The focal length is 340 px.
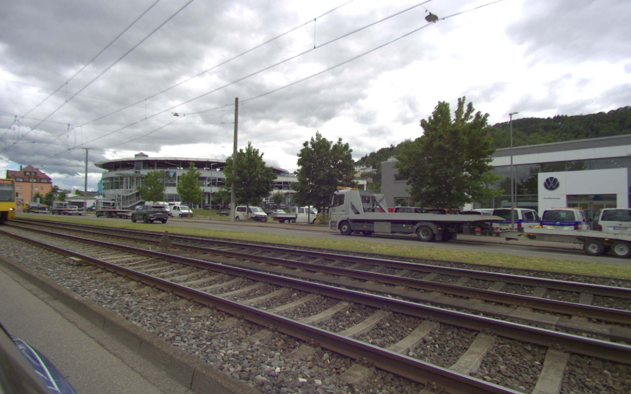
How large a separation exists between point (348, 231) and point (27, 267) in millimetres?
13878

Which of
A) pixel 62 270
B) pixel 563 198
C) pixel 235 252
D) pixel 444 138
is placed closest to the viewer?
pixel 62 270

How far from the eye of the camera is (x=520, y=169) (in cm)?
3213

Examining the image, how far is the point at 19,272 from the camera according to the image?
23.1 ft

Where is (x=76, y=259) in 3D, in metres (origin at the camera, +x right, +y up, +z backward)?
(-6.66, -1.67, -9.51)

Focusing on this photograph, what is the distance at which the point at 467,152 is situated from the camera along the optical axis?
63.6 feet

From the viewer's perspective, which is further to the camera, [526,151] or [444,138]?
[526,151]

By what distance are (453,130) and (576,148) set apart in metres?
15.6

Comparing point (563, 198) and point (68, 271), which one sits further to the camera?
point (563, 198)

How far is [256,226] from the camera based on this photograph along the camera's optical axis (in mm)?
31818

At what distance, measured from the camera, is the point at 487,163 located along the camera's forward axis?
2132 centimetres

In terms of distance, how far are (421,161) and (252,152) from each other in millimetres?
22032

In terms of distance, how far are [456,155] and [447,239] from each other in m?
6.13

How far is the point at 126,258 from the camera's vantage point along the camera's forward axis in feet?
32.7

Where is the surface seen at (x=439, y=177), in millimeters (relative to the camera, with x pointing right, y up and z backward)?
(6919, 1060, -19053)

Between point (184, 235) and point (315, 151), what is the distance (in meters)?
13.4

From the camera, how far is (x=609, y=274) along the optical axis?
668cm

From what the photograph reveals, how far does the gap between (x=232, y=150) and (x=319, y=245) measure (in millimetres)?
26233

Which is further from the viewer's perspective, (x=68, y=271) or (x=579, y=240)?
(x=579, y=240)

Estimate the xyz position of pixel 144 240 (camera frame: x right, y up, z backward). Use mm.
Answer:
(-8415, -2078, -16870)

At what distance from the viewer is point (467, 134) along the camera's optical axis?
1947cm

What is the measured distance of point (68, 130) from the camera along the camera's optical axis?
25539 millimetres

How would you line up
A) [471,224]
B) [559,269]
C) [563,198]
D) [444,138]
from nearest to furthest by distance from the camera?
[559,269]
[471,224]
[444,138]
[563,198]
